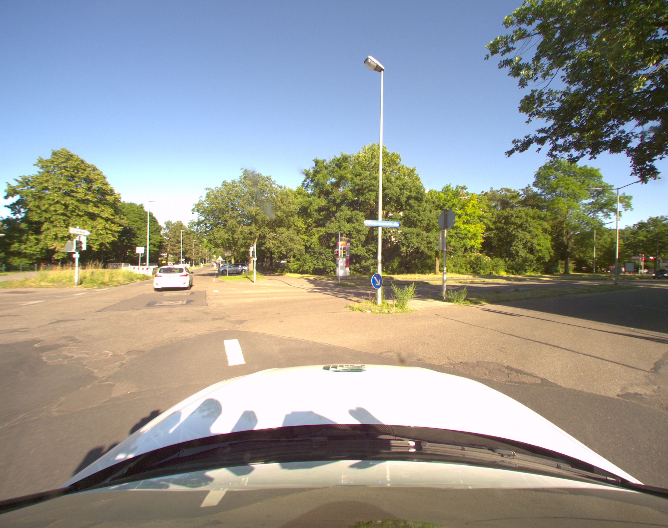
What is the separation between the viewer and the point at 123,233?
5388cm

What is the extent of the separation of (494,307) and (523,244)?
4352cm

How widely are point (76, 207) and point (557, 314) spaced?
57.2 meters

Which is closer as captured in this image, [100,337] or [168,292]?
[100,337]

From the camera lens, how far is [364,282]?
23514 mm

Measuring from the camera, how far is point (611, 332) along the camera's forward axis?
6.49 m

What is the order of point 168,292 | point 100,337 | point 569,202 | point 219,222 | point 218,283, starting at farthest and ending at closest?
point 569,202 > point 219,222 > point 218,283 > point 168,292 > point 100,337

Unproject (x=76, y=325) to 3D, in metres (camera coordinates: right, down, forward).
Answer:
(-6.16, 1.45, 6.38)

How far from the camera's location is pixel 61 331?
19.1 ft

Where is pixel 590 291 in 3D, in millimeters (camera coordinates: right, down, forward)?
(17237, 1790, 16979)

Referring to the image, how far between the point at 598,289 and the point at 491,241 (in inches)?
1341

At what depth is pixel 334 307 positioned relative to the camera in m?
9.32

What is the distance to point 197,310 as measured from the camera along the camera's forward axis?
8.62 meters

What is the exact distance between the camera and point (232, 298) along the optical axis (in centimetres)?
1140

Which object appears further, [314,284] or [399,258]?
[399,258]

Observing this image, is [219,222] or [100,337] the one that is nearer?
[100,337]

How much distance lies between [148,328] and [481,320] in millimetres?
8723

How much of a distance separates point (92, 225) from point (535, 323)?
180ft

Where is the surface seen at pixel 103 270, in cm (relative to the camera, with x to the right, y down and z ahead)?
(-1831, 53, 2118)

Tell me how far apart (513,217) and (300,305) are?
49.7 m

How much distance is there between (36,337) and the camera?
17.0ft

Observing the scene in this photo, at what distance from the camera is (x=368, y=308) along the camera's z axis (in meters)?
9.01

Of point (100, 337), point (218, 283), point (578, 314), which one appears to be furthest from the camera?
point (218, 283)
